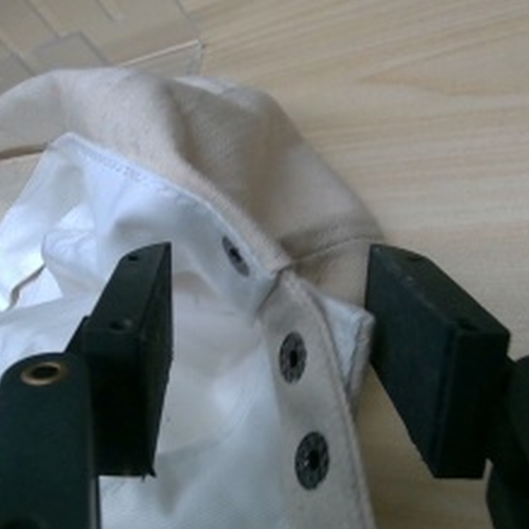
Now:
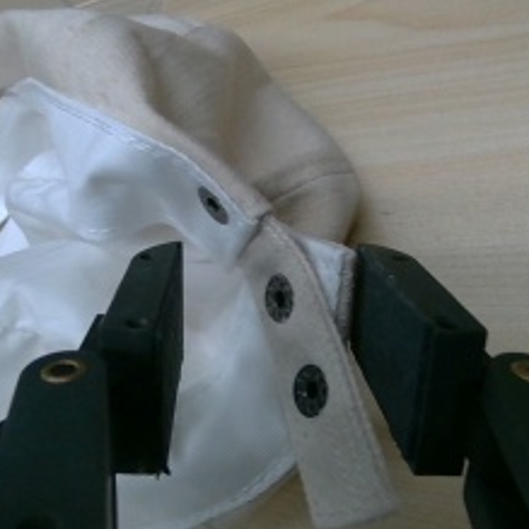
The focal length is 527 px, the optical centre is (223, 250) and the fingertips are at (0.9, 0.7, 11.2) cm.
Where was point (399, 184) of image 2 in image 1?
[429, 251]
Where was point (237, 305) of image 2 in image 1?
[253, 360]
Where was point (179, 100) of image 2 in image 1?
[209, 153]
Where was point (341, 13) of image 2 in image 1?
[374, 77]
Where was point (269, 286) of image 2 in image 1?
[284, 344]
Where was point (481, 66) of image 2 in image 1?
[515, 133]
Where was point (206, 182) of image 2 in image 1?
[229, 232]
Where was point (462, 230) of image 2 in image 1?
[494, 302]
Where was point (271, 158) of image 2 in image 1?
[301, 216]
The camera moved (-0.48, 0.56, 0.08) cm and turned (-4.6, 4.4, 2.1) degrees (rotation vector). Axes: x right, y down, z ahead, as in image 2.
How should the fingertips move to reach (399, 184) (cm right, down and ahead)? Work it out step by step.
Match in image 1: (429, 251)
Lens distortion: small
Corrected for the turn = (429, 251) rotated by (4.6, -4.4, -2.1) degrees = (383, 202)
Shift in y = 202 - 184 = 18 px
Pixels from centre = 202 - 250 = -48 px
Depth = (focal length * move down - pixels from centre * move ahead) / shift = (527 * 0.56 - (-48) * 0.08) / 18 = (295.12 - (-3.84)) / 18 = 298.96 / 18 = 16.6 cm
Right of the camera = (x - centre x) * depth / focal length = (399 - 223) * 16.6 / 527 = 5.5 cm
Down from the camera = (y - centre y) * depth / focal length = (184 - 250) * 16.6 / 527 = -2.1 cm
Offset = (right, down, depth) - fingertips = (5.5, -2.1, 16.6) - (0.9, 0.7, 11.2) = (4.6, -2.8, 5.4) cm
Between the fingers? no
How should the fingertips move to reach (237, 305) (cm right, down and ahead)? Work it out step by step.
Match in image 1: (253, 360)
Lens distortion: small
Corrected for the turn = (253, 360) rotated by (4.6, -4.4, -2.1) degrees = (216, 316)
Shift in x = 216 - 237 = -21 px
Pixels from centre = 216 - 223 = -7 px
Depth = (focal length * move right - pixels from centre * move ahead) / shift = (527 * (-0.48) - (-7) * 0.08) / (-21) = (-252.96 - (-0.56)) / (-21) = -252.4 / (-21) = 12.0 cm
Right of the camera = (x - centre x) * depth / focal length = (237 - 223) * 12.0 / 527 = 0.3 cm
Down from the camera = (y - centre y) * depth / focal length = (305 - 250) * 12.0 / 527 = 1.3 cm
Offset = (right, down, depth) - fingertips = (0.3, 1.3, 12.0) - (0.9, 0.7, 11.2) = (-0.6, 0.6, 0.8) cm
Between the fingers? maybe
